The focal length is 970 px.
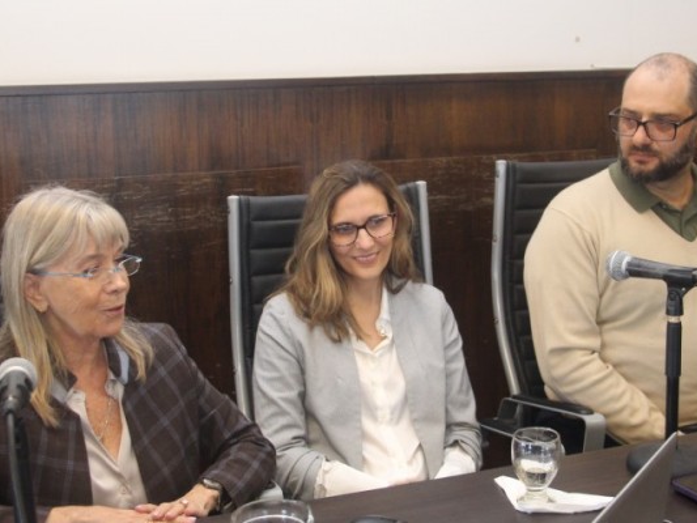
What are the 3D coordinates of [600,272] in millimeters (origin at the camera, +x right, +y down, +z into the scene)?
(601, 26, 2313)

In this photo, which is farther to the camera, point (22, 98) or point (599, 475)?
point (22, 98)

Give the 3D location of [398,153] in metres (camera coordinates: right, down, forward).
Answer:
(0.16, -0.34, 3.04)

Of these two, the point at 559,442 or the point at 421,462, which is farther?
the point at 421,462

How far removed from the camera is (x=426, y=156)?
3079mm

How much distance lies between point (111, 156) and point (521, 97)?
4.33 feet

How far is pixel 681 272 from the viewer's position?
164 centimetres

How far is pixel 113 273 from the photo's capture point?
1.76 m

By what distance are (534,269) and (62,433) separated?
118 centimetres

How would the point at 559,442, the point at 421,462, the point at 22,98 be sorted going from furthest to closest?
the point at 22,98, the point at 421,462, the point at 559,442

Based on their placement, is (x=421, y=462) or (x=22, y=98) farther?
(x=22, y=98)

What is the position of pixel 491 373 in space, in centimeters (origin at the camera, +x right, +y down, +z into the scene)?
(49, 38, 332)

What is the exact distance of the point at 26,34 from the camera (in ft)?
8.57

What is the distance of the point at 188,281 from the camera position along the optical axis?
287 centimetres

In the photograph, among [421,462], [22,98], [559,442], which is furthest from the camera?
[22,98]

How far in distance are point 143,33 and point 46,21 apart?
0.85 ft

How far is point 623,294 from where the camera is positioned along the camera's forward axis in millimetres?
2303

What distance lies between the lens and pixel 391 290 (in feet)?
7.37

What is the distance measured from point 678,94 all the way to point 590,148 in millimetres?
948

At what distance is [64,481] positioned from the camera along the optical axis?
170 centimetres

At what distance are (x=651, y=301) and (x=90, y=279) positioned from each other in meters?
1.30

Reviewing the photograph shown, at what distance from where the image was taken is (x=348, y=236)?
2.16 metres

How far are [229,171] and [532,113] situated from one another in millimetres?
1032
